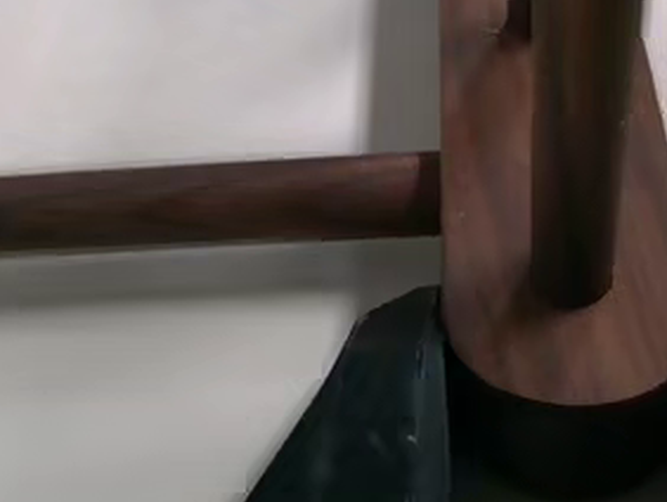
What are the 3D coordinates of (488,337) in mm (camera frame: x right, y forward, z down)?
(14, 81, 8)

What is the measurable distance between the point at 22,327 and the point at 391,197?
0.149ft

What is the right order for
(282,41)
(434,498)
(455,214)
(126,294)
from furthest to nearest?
(282,41) > (126,294) > (455,214) > (434,498)

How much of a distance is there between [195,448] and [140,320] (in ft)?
0.060

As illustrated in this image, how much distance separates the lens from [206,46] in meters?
0.141

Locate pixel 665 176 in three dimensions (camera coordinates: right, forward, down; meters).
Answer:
(0.033, 0.089, -0.007)

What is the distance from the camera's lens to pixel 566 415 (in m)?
0.076

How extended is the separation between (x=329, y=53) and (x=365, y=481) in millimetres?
82

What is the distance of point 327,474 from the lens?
6.9 centimetres

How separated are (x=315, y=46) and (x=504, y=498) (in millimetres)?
75

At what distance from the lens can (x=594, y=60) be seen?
0.060m

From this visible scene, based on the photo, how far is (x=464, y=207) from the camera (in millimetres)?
91

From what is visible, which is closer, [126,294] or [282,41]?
[126,294]

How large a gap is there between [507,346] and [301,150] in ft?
0.174

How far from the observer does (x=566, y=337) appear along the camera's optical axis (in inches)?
3.12

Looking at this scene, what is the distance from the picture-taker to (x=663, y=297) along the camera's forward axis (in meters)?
0.080

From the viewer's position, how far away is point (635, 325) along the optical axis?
7.9 centimetres

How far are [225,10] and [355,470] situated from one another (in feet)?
0.313

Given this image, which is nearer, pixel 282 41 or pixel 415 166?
pixel 415 166

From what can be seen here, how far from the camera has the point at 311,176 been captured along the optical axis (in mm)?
100

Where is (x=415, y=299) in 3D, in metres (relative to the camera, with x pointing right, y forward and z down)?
(0.008, 0.091, 0.005)

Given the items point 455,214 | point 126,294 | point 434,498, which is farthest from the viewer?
point 126,294

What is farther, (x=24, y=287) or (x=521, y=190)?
(x=24, y=287)
